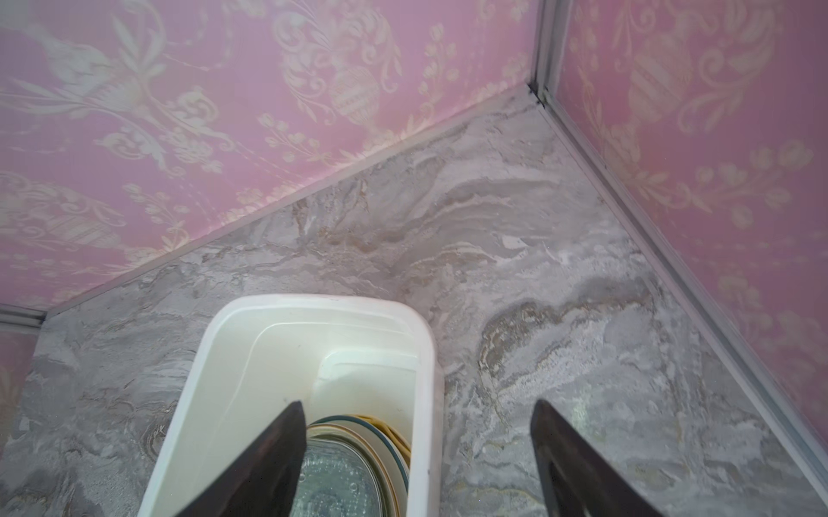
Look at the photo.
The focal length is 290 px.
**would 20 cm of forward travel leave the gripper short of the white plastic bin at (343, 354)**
Yes.

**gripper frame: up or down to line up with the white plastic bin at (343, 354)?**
Down.

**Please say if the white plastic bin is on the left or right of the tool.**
Left.

